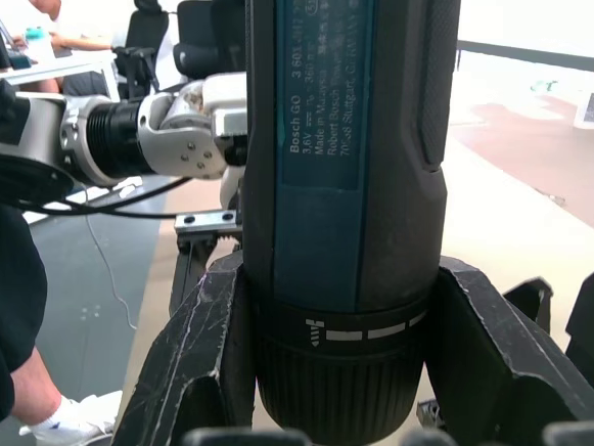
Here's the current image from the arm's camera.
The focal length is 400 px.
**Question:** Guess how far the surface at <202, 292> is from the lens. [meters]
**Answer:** About 0.072 meters.

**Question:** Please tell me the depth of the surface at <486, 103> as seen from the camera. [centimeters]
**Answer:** Somewhere near 68.6 centimeters.

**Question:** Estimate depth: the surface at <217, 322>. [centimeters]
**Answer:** Looks like 6.3 centimeters.

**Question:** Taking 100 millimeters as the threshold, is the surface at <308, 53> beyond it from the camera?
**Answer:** no

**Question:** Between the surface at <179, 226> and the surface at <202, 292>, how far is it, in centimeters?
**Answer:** 13.5 centimeters

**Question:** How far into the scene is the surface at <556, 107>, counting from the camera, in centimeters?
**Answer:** 63.8 centimeters or so.

